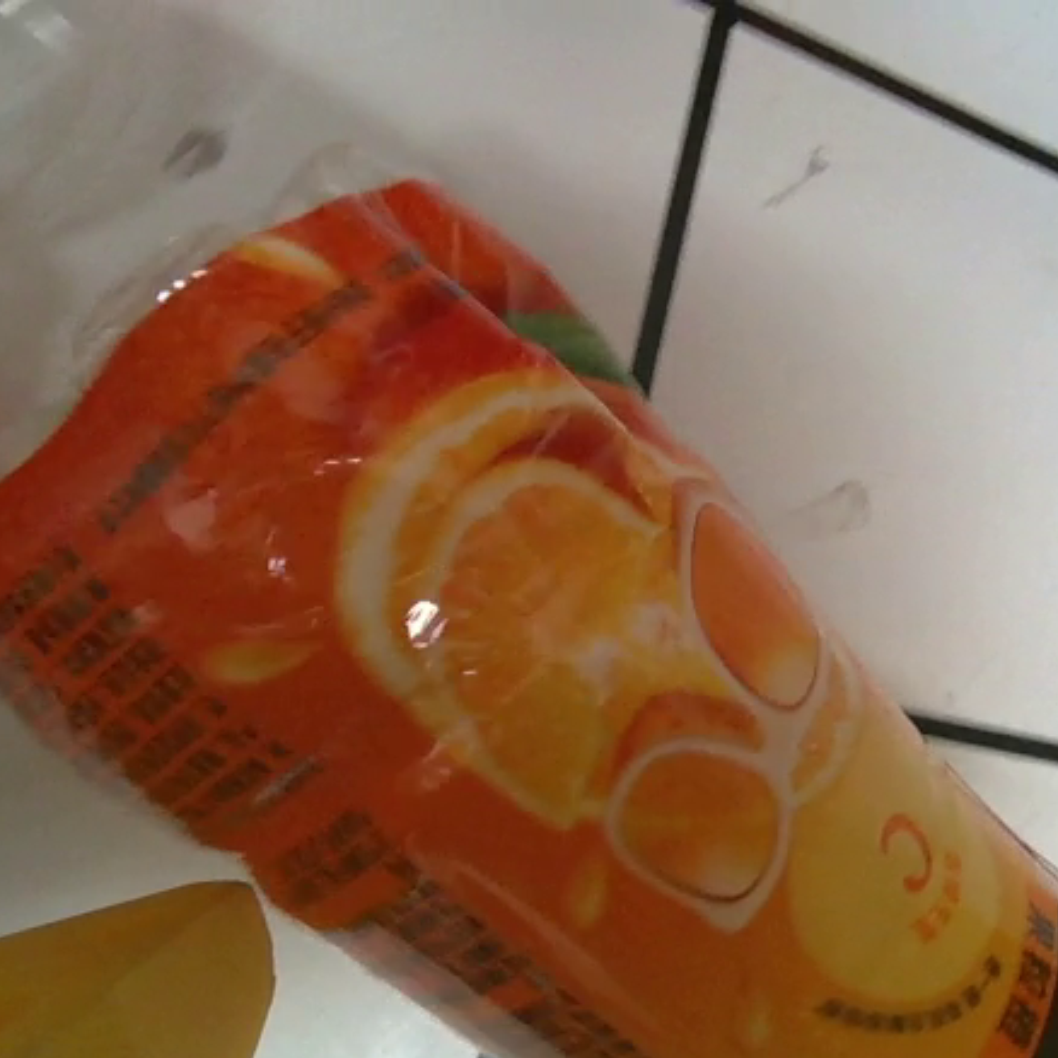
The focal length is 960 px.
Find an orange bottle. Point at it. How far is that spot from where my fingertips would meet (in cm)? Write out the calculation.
Where the fingertips would meet: pixel (681, 933), depth ≈ 9.4 cm
Orange bottle: pixel (358, 566), depth ≈ 6.7 cm
Ahead = object depth - fingertip depth = 6.7 - 9.4 = -2.7 cm
Right of the fingertips ≈ -2.3 cm
Down from the fingertips ≈ -3.6 cm
Straight-line distance = √(ahead² + right² + down²) = √((-2.7)² + (-2.3)² + (-3.6)²) = 5.1 cm
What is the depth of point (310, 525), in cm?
6.7
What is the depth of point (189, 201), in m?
0.118
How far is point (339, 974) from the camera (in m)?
0.125
